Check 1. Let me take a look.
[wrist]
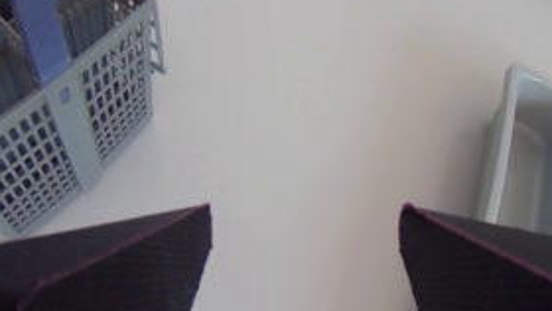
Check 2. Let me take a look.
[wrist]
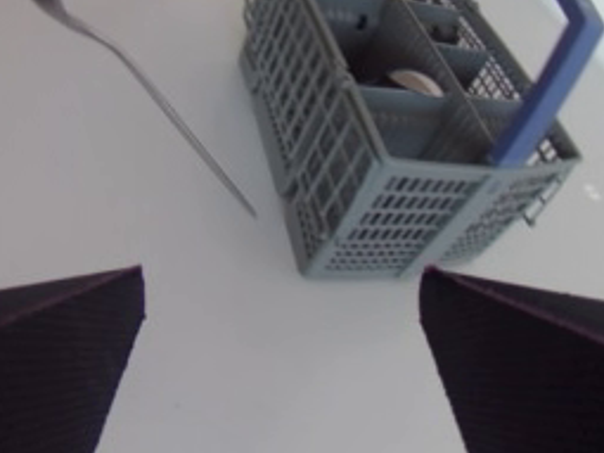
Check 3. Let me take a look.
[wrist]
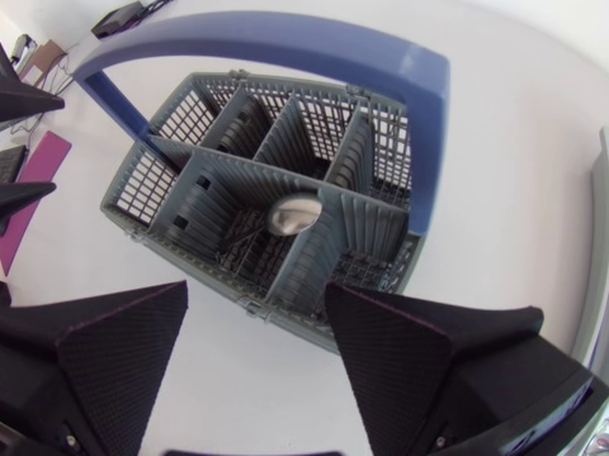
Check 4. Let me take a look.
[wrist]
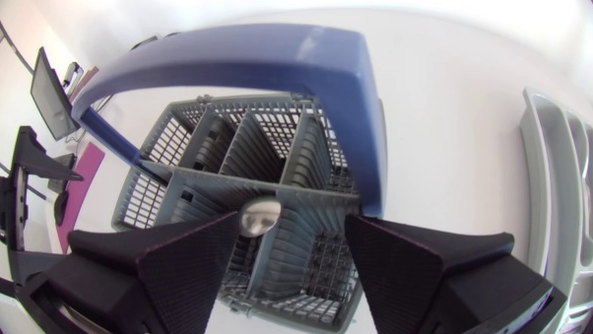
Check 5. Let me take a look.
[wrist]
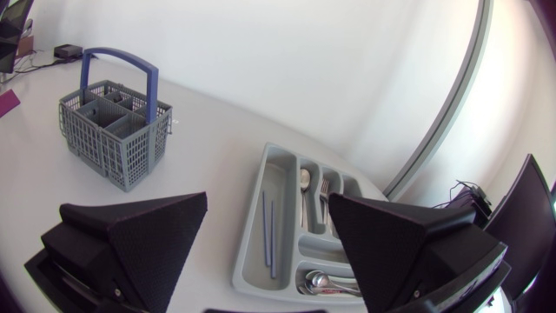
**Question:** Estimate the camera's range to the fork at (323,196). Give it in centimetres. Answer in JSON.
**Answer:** {"estimate_cm": 47.5}

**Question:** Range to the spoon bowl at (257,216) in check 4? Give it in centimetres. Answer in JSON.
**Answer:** {"estimate_cm": 14.6}

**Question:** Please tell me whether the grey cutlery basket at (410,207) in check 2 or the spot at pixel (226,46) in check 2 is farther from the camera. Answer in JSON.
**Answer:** {"estimate": "spot at pixel (226,46) in check 2"}

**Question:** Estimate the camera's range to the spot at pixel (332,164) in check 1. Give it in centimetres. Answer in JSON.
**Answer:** {"estimate_cm": 33.7}

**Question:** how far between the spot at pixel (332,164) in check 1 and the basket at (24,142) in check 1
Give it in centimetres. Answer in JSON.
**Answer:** {"estimate_cm": 21.7}

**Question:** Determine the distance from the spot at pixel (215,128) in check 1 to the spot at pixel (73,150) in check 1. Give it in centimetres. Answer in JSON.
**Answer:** {"estimate_cm": 11.9}

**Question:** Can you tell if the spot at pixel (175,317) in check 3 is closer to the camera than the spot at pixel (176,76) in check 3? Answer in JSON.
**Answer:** {"estimate": true}

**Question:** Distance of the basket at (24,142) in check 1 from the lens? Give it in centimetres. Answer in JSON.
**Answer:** {"estimate_cm": 20.0}

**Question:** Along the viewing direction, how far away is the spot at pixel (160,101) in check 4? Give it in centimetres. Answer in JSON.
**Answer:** {"estimate_cm": 46.3}

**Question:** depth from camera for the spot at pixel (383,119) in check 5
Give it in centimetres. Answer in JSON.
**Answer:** {"estimate_cm": 74.3}

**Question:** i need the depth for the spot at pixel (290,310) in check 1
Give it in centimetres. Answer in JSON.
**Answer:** {"estimate_cm": 27.5}

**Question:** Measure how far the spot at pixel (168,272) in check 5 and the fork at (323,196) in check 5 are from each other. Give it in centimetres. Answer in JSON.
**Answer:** {"estimate_cm": 45.3}

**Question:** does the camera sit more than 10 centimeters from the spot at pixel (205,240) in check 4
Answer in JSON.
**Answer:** {"estimate": false}

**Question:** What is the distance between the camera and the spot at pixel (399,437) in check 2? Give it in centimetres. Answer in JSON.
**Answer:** {"estimate_cm": 28.8}

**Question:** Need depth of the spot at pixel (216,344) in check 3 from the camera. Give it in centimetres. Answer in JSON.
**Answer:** {"estimate_cm": 25.2}

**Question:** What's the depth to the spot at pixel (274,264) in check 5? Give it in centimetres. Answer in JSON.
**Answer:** {"estimate_cm": 28.3}

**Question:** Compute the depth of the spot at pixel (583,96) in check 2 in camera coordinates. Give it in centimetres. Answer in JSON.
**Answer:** {"estimate_cm": 61.5}

